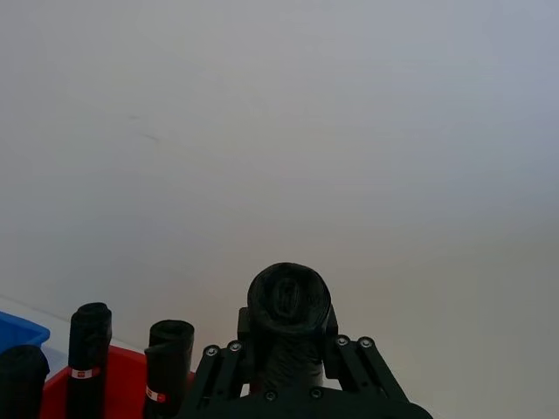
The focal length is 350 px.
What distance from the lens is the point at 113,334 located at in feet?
1.908

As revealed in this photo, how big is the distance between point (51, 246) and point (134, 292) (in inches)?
6.68

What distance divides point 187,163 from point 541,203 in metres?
0.443

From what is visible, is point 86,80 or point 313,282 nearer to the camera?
point 313,282

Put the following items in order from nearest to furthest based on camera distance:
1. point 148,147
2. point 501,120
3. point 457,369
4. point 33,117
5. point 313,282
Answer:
point 313,282
point 501,120
point 457,369
point 148,147
point 33,117

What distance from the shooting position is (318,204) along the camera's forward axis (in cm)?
45.2

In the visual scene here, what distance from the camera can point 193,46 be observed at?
1.502 ft

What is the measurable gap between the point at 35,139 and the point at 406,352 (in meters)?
0.643

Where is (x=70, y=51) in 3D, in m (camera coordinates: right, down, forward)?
(-0.308, -0.234, 0.505)

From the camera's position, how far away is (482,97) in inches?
15.01

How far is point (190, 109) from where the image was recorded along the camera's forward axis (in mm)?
474

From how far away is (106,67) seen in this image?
1.622ft

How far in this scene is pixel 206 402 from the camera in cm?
11.8

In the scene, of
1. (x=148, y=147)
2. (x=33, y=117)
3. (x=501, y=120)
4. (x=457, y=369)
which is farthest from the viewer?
(x=33, y=117)

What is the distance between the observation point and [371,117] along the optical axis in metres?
0.416

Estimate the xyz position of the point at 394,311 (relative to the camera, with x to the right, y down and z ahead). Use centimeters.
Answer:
(15.2, 13.3, 45.0)

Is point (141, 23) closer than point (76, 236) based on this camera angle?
Yes

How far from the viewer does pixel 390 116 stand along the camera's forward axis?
41.0 centimetres

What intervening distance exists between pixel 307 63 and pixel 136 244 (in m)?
0.366

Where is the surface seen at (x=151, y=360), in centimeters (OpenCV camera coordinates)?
(-13.0, 15.4, 35.0)

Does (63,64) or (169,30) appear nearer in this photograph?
(169,30)

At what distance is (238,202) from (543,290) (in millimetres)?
389

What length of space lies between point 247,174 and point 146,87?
0.631ft
